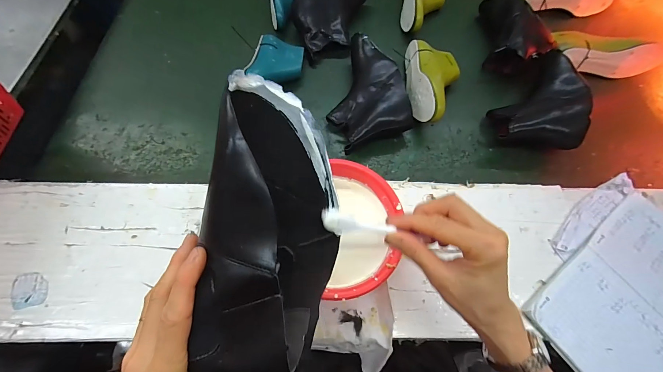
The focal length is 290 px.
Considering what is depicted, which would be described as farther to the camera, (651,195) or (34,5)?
(34,5)

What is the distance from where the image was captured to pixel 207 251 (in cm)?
21.2

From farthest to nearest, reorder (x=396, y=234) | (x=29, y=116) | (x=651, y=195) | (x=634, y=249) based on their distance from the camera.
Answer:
(x=29, y=116)
(x=651, y=195)
(x=634, y=249)
(x=396, y=234)

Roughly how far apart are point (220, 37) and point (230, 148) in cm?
66.8

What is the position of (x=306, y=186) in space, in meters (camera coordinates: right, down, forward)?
(-0.023, 0.001, 0.271)

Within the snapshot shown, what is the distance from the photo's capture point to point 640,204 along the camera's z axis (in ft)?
1.61

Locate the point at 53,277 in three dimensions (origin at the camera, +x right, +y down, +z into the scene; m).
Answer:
(-0.404, 0.133, 0.414)

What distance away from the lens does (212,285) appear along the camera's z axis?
0.20 metres

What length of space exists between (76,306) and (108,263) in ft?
0.21

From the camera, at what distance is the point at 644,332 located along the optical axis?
0.41 metres

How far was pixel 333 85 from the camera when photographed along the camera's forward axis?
0.66 m

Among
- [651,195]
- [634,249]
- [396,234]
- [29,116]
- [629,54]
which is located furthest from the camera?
[29,116]

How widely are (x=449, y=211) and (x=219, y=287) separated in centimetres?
20.5

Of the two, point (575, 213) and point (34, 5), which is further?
point (34, 5)

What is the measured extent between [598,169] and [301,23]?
0.69 m

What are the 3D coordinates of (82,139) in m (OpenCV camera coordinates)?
(-0.491, -0.092, 0.564)

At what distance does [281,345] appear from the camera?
19.7 cm

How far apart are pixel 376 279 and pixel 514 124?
39.7 cm

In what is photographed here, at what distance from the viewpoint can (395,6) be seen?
2.481ft

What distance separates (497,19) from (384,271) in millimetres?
681

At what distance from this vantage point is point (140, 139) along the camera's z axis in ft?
1.86

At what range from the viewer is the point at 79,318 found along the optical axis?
0.39m

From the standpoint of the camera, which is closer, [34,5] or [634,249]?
[634,249]
